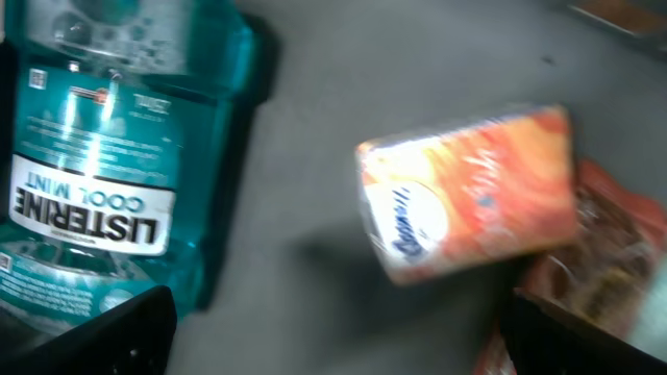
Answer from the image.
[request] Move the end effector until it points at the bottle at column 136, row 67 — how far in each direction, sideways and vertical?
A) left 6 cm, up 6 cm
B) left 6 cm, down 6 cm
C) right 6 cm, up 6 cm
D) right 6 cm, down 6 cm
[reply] A) left 6 cm, up 6 cm
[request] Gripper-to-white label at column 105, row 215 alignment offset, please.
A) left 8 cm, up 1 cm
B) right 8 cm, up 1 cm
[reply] A) left 8 cm, up 1 cm
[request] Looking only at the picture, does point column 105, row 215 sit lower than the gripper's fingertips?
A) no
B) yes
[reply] A) no
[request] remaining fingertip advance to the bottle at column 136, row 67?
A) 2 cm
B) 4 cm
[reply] B) 4 cm
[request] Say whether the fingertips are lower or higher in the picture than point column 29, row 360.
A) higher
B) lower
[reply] A) higher
